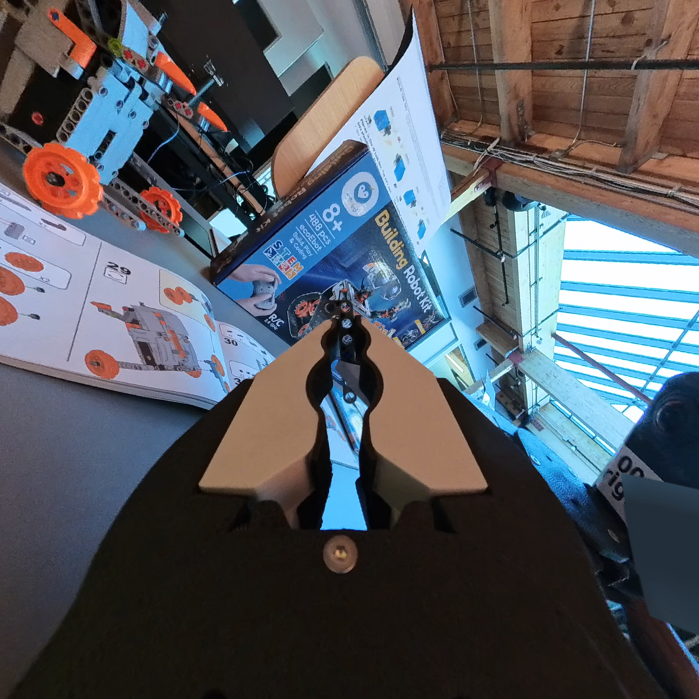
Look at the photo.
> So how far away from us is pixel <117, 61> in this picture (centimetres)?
18.9 centimetres from the camera.
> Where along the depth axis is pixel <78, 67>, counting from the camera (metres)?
It's about 0.181 metres away.
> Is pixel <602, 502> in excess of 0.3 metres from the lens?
nope
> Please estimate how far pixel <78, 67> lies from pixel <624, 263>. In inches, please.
Around 241.9 inches, point to point.
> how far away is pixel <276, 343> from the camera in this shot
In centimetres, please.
38.4 centimetres, roughly.
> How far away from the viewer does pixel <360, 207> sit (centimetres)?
Somewhere near 34.1 centimetres.
